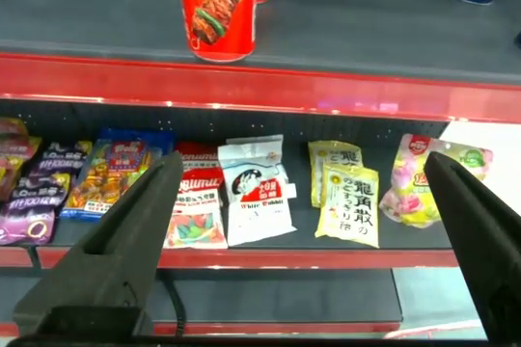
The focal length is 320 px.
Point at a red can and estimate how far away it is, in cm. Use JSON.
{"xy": [219, 19], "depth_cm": 26.5}
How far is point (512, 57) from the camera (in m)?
0.363
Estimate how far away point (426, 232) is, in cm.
70.4
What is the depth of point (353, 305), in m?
0.985
